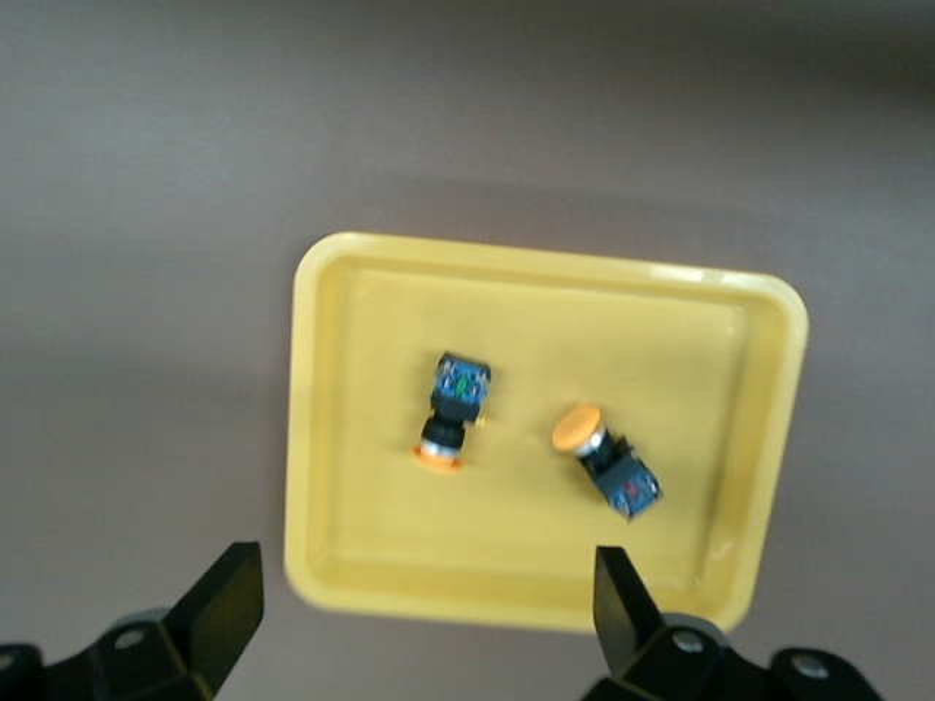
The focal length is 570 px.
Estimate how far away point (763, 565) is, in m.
0.426
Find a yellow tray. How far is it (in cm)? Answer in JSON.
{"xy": [687, 354], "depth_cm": 39.7}
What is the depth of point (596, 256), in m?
0.359
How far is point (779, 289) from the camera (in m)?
0.362
